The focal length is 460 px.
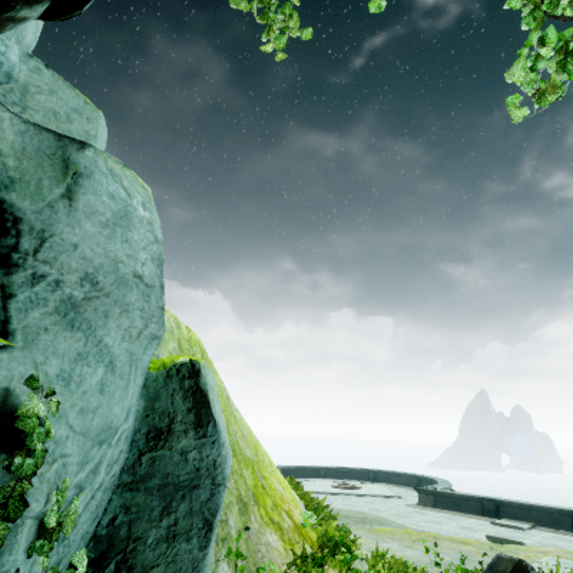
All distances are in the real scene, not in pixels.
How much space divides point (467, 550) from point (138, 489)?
11.1m

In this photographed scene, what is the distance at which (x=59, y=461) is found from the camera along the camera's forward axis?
308cm

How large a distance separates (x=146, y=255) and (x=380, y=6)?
283cm

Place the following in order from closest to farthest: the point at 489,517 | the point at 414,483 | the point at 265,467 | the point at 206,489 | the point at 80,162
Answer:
the point at 80,162 < the point at 206,489 < the point at 265,467 < the point at 489,517 < the point at 414,483

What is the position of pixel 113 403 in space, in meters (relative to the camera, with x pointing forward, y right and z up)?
(3.75, -1.46, -1.01)

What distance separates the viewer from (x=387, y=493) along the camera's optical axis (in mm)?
25133

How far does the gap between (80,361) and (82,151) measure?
1699 mm

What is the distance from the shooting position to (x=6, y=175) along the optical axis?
3.35 metres

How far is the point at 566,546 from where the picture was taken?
14.7 m

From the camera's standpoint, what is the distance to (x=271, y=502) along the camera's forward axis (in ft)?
22.0

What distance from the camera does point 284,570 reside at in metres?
5.61

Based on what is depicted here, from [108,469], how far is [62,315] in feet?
4.33

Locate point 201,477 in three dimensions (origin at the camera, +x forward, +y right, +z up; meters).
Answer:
(4.29, -0.84, -1.91)

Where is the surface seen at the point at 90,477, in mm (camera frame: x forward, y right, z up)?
(3423, -1547, -1527)

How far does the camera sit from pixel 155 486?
4.03 meters

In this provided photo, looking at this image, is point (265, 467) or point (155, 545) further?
point (265, 467)

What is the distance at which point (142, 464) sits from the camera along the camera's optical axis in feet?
13.3

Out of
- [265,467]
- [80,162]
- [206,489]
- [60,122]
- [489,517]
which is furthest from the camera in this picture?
[489,517]

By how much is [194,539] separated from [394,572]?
571 cm

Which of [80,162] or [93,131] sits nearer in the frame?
[80,162]

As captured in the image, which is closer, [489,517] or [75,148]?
[75,148]

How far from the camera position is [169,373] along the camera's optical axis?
4.60 metres

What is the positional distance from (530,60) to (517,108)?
1.20ft
